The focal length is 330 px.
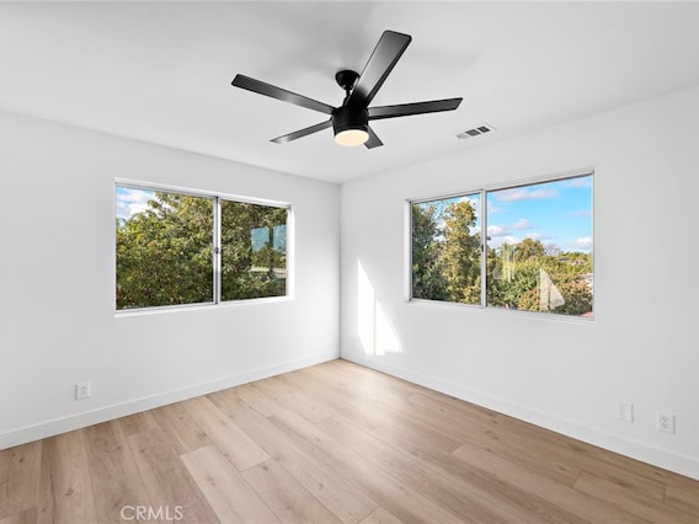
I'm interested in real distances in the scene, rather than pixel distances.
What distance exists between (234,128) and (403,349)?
9.31 ft

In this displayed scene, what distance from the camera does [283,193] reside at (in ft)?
13.5

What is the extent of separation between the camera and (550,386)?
2.68 meters

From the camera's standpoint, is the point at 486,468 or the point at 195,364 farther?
the point at 195,364

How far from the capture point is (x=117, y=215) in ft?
10.1

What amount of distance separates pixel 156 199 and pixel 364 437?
287cm

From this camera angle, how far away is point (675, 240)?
2135 mm

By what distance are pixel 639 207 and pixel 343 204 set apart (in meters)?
3.18

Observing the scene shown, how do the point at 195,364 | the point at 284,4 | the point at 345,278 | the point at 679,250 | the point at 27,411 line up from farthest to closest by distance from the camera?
the point at 345,278 → the point at 195,364 → the point at 27,411 → the point at 679,250 → the point at 284,4

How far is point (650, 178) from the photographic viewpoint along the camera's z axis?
2231 mm

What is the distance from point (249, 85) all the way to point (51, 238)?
2.22m

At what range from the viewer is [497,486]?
202cm

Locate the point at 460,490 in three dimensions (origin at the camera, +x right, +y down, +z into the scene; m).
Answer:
(0.67, 1.37, 1.99)

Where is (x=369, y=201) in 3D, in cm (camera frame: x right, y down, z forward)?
(26, -77, 426)

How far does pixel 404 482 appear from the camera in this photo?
2068mm

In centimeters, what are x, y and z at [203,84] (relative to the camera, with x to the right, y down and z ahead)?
(-91, -111, 212)

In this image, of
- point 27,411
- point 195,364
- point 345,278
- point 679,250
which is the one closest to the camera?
point 679,250

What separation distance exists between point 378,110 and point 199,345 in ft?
9.43

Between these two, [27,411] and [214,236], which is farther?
[214,236]

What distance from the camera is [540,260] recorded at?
9.42 ft

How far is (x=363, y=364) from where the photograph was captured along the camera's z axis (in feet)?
14.2

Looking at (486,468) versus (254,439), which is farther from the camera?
(254,439)

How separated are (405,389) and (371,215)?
209cm
